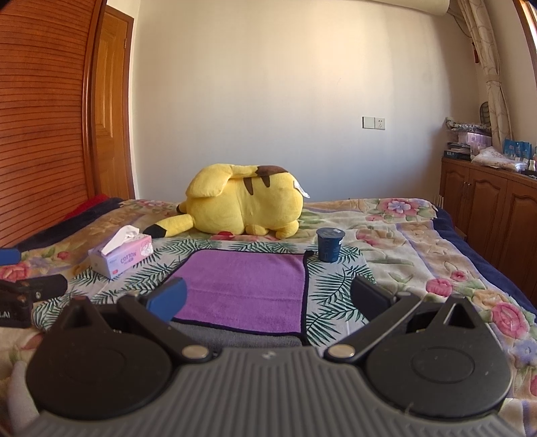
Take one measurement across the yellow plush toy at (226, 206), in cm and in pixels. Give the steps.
True size ≈ 21.3 cm
Endpoints: (226, 164), (226, 231)
Size in pixels = 231 - 164 = 67 px
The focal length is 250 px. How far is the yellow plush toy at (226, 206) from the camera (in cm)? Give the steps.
Depth = focal length * true size / size in pixels = 250 * 21.3 / 67 = 79.5 cm
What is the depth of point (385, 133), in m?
1.56
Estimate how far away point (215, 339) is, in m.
0.32
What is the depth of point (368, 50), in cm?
137.9
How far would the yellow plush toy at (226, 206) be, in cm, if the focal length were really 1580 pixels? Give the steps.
Depth = focal length * true size / size in pixels = 1580 * 21.3 / 67 = 502.3 cm
